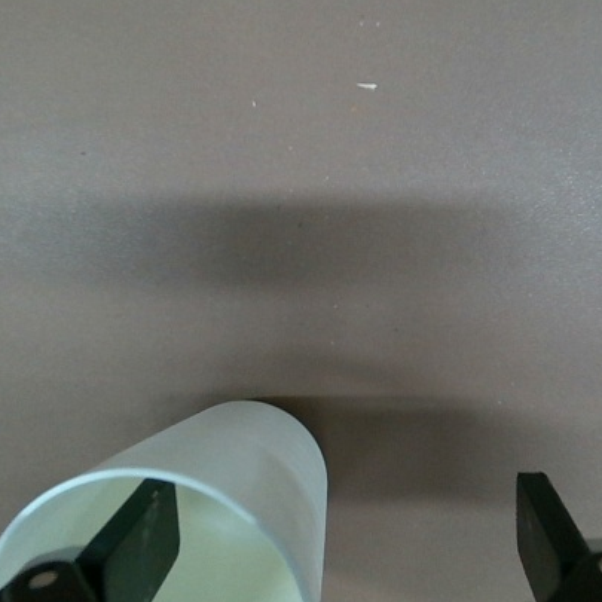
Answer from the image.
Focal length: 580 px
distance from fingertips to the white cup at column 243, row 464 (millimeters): 35
